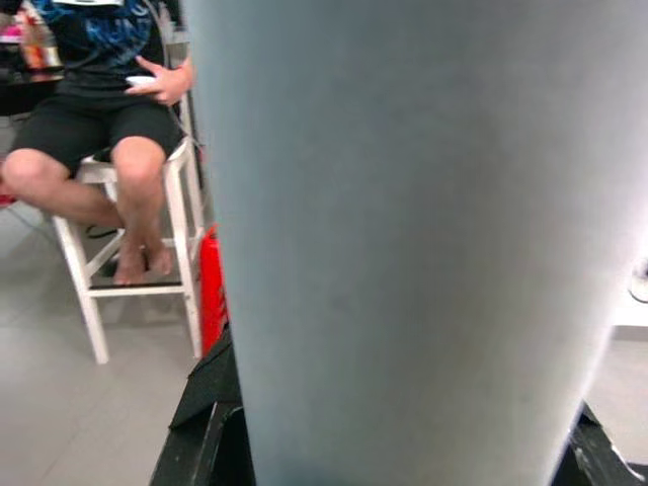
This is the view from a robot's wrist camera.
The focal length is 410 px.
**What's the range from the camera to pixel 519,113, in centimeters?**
4 centimeters

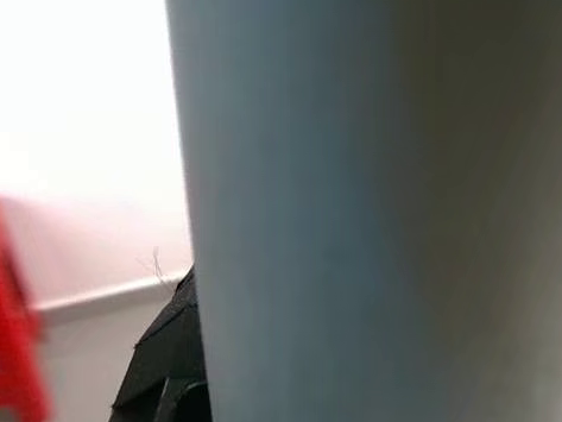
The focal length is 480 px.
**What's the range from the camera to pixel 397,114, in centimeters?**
4 centimeters

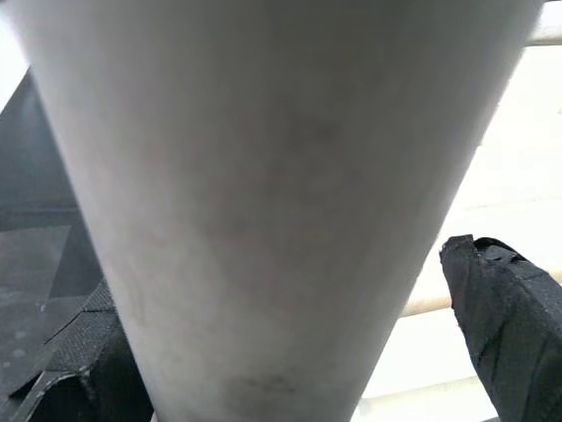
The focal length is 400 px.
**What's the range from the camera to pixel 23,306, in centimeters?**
17 centimeters

